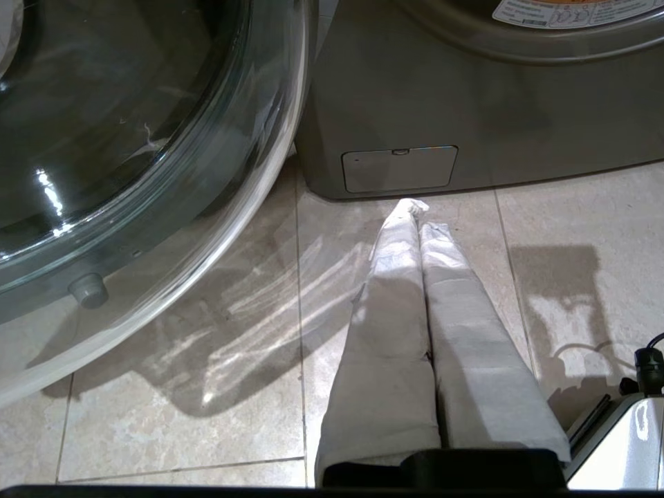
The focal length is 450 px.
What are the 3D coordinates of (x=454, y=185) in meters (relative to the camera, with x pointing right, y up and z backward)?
(0.191, 0.099, -0.684)

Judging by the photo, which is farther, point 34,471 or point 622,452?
point 34,471

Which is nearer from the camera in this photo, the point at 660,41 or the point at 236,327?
the point at 660,41

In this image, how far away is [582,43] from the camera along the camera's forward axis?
1.491 ft

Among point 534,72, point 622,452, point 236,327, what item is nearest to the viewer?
point 622,452

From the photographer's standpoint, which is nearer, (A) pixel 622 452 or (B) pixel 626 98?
(A) pixel 622 452

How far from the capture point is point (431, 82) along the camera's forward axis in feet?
1.580

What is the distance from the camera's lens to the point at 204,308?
68.6 centimetres

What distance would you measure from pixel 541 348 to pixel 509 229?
189mm

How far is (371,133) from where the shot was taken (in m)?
0.559

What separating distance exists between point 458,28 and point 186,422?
0.587 meters

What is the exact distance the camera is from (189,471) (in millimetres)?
601

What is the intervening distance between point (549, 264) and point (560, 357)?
0.141 m

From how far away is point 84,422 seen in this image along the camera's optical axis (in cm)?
64.0

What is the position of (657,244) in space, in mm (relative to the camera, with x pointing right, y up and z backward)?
(507, 8, -650)

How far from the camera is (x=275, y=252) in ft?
2.330

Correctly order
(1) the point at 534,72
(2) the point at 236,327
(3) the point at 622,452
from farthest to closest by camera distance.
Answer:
(2) the point at 236,327, (1) the point at 534,72, (3) the point at 622,452

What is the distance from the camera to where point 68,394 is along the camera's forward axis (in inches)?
25.93

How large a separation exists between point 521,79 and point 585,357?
1.283ft

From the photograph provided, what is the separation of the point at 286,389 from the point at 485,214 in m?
0.404

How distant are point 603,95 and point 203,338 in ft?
2.045

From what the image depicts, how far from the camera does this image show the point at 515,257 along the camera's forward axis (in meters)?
0.667

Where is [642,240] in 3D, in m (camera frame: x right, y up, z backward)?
(0.485, 0.014, -0.656)
